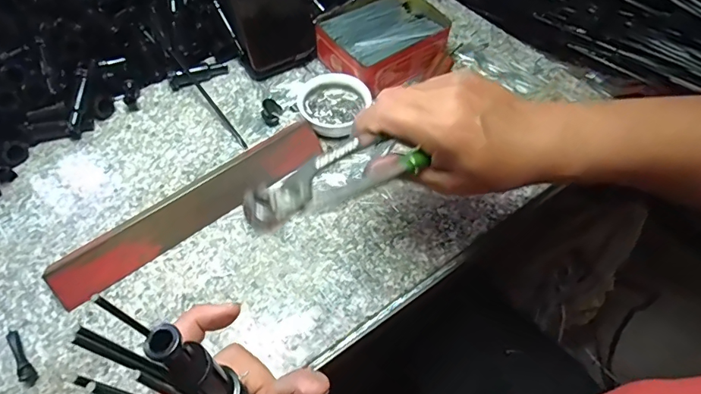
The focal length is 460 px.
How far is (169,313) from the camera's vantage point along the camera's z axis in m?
0.358

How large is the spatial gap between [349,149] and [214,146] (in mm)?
222

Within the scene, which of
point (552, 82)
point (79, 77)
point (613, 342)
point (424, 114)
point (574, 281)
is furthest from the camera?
point (613, 342)

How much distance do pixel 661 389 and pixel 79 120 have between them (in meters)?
0.514

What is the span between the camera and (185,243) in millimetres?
393

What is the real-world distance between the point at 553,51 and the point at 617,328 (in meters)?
0.896

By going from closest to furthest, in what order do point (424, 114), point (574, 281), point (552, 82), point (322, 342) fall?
point (424, 114) → point (322, 342) → point (552, 82) → point (574, 281)

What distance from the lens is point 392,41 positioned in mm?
500

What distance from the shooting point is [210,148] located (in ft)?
1.484

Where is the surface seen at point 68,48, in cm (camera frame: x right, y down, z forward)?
(-29.6, -15.6, 44.9)

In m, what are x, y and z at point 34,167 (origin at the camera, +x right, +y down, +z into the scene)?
(-0.320, -0.030, 0.435)

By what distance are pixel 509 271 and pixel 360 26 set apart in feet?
2.054

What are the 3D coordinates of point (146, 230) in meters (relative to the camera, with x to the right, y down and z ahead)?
(-0.175, 0.029, 0.379)

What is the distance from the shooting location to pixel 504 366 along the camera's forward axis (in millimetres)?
528

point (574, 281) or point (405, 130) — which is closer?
point (405, 130)

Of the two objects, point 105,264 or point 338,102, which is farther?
point 338,102

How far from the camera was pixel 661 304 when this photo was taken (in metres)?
1.206

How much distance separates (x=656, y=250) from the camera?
1.123 metres

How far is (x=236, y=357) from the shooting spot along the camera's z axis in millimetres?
240

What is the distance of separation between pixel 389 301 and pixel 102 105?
35.5cm

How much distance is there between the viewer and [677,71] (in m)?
0.504

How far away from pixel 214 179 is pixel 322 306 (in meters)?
0.150

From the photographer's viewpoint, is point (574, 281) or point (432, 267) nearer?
point (432, 267)
